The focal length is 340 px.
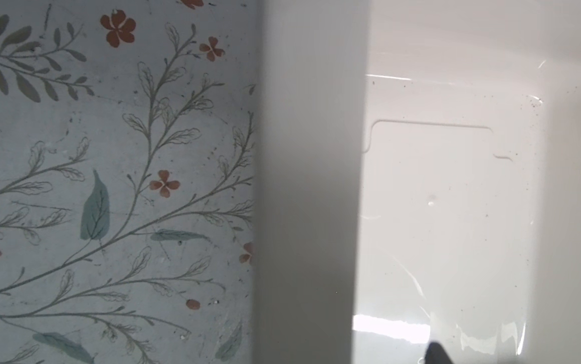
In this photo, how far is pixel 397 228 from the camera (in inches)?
8.72

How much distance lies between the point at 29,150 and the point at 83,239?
50mm

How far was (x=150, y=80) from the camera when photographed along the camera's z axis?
8.11 inches

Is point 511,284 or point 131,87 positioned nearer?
point 131,87

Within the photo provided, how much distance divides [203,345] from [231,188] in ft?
0.302

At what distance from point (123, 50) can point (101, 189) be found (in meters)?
0.071

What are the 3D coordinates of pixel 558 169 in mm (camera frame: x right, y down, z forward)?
(201, -8, 218)

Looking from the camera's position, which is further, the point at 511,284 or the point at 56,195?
the point at 511,284

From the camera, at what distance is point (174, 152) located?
0.695 feet

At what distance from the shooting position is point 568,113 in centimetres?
21.0

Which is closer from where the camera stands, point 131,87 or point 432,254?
point 131,87

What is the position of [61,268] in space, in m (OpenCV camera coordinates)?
(-0.120, 0.043, 0.215)

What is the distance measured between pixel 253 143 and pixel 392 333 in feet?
0.506

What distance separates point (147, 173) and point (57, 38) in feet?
0.249

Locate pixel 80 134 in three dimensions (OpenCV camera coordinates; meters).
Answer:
(-0.108, -0.024, 0.207)

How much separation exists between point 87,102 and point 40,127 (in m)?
0.025

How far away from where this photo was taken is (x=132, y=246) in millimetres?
216

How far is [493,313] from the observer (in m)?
0.241

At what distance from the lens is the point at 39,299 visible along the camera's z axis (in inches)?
8.52

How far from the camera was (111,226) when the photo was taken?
0.214m

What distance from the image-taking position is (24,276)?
21.4 centimetres
